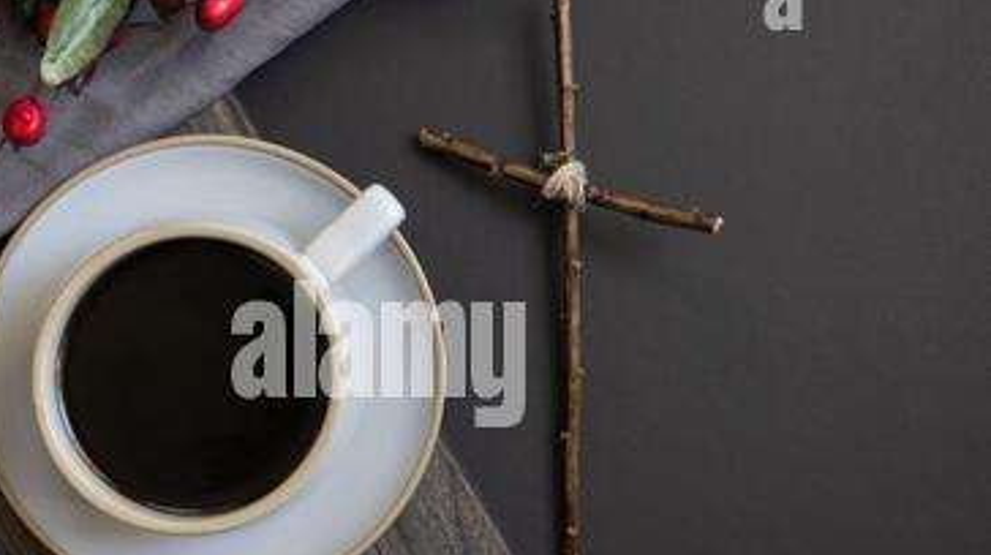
narrower than 160 millimetres, the cup of black coffee at x=186, y=368? Return a boolean. true
Tell me the actual length of the white coffee cup at x=276, y=251. close to 131 millimetres
Edge to edge, how wide is the white coffee cup at x=276, y=251? About 91 millimetres, judging by the image.
Camera distance of the wooden cross at x=573, y=202? Somewhere near 724 millimetres.
